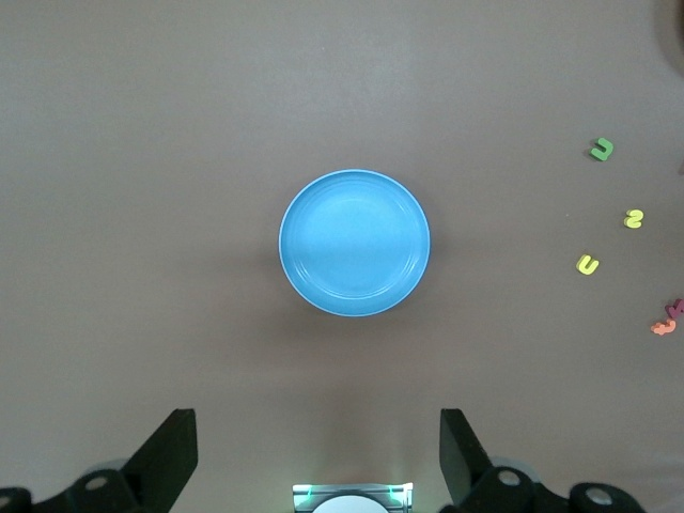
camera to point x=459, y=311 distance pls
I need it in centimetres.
59.0 centimetres

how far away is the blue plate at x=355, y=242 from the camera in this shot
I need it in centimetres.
55.8 centimetres

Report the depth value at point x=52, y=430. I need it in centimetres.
63.8 centimetres

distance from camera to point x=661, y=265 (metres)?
0.575 metres

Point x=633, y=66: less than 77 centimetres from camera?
yes

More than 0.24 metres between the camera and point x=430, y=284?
yes

